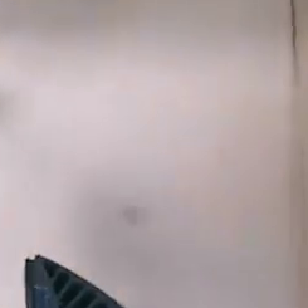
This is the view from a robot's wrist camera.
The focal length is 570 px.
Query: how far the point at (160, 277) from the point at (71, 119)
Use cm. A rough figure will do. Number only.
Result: 6
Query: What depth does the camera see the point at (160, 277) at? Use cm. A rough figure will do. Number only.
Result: 19
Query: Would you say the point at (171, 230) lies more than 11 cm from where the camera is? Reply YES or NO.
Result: YES
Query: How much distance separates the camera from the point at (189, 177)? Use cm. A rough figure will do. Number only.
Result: 19
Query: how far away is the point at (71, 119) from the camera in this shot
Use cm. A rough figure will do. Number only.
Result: 18
